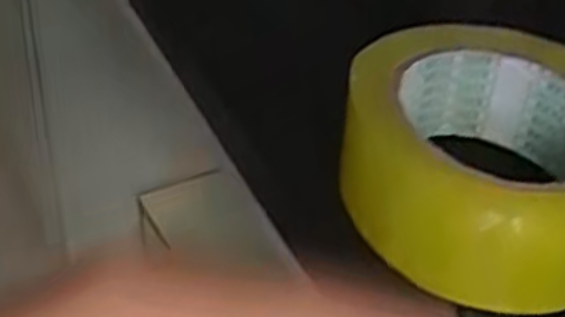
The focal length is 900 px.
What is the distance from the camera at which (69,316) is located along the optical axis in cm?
13.1

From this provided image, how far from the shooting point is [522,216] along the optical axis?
0.29m

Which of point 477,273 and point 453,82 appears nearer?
point 477,273

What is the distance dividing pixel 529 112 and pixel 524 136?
0.44 inches

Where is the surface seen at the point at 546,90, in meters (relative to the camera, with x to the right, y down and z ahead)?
(0.100, -0.026, 0.341)

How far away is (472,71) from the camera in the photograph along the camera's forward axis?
1.147 feet

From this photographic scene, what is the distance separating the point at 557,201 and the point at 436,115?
0.09 meters

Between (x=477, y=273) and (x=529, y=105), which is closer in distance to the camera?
(x=477, y=273)

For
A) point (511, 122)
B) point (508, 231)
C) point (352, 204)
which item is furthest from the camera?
point (511, 122)

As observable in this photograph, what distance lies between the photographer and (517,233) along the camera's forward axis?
29.2cm

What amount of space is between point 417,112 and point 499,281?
0.08 meters

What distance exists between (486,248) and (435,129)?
3.18 inches

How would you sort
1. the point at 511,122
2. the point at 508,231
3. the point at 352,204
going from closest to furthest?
1. the point at 508,231
2. the point at 352,204
3. the point at 511,122

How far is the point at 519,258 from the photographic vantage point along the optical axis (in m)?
0.29

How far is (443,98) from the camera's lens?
1.167ft

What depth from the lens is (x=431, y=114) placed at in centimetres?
36.0

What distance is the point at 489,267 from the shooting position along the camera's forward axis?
0.30 m

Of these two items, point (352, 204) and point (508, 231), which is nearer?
point (508, 231)

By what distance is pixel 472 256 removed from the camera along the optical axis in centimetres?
30.0

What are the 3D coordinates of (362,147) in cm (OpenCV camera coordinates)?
(2.8, -0.4, 31.8)

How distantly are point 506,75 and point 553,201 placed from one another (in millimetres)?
77

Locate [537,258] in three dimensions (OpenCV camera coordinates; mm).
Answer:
(83, 32, 292)

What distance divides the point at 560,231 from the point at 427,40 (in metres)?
0.10
